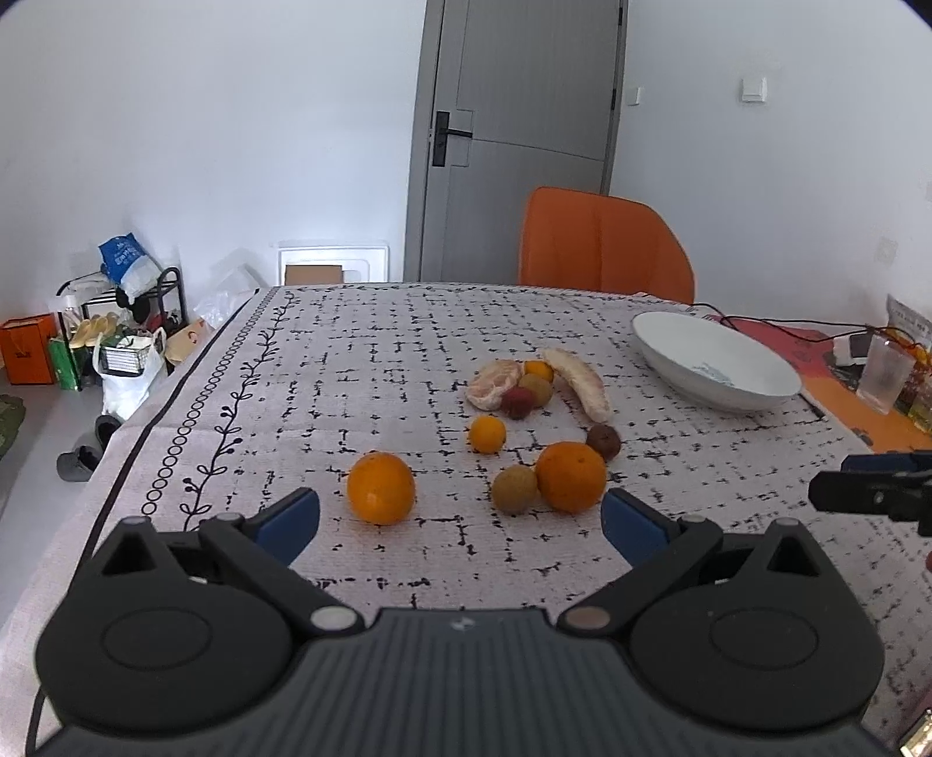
(1) Hit the white plate @ (713,364) from its left side, as seen in the image: would it move toward the picture's middle?
Solution: No
(2) From the viewpoint of someone facing the lens, which side is the small round brown fruit @ (603,437) on when compared to the orange fruit @ (380,484), left or right?
Solution: Left
(3) Which side of the frame, left or right, holds the white plate @ (713,364)?
Solution: Right
(4) To slide the small round brown fruit @ (603,437) until it touches the orange fruit @ (380,484), which way, left or right, must the small round brown fruit @ (603,437) be pushed as seen in the image?
Solution: Left
